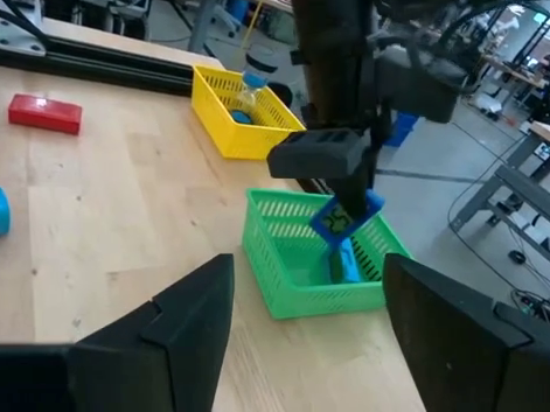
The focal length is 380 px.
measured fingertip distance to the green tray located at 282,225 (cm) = 26.5
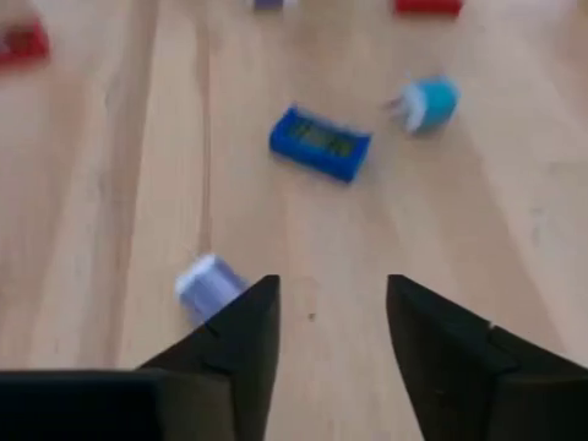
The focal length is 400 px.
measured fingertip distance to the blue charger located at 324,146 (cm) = 17.1
